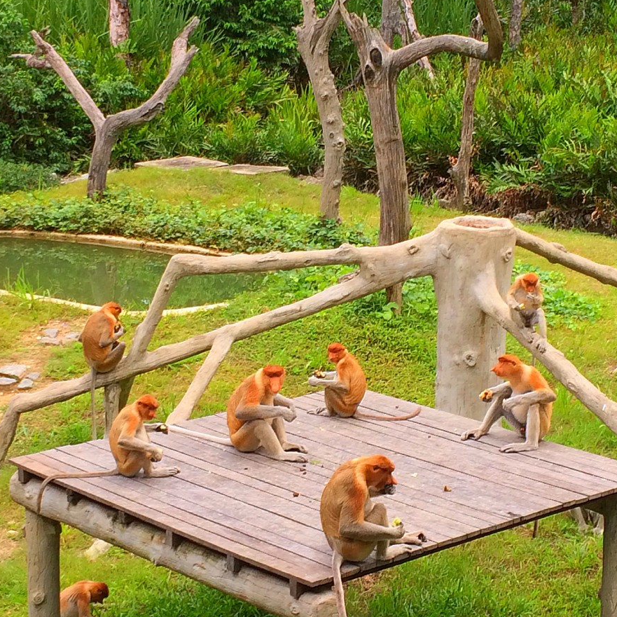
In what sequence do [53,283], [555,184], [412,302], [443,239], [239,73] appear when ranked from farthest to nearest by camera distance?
[239,73] → [555,184] → [53,283] → [412,302] → [443,239]

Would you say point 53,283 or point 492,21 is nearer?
point 492,21

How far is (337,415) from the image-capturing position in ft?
16.4

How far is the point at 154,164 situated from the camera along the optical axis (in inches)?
609

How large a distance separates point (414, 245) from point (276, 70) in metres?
14.9

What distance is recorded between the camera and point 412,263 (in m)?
6.02

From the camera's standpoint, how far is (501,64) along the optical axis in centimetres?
1663

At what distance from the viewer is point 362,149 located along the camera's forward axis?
585 inches

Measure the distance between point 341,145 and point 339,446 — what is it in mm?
6835

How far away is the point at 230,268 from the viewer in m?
5.84

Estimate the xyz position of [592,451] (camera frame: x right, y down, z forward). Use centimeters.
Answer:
(172, 86, 661)

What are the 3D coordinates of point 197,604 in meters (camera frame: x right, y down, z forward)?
(-0.51, 1.35, 5.01)

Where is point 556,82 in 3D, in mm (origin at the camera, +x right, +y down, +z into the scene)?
(3522, -3214, 15518)

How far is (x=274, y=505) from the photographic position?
394cm

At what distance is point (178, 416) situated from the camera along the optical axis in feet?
17.6

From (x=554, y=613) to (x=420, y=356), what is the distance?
311 centimetres

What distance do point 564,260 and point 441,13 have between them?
49.2 ft

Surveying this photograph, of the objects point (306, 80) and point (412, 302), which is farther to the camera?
point (306, 80)

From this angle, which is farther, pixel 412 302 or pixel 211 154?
pixel 211 154

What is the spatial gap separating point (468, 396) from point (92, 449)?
2318mm

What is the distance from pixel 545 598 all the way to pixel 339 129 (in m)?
6.70

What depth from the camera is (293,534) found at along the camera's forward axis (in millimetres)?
3677

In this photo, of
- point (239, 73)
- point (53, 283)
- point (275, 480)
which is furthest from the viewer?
point (239, 73)
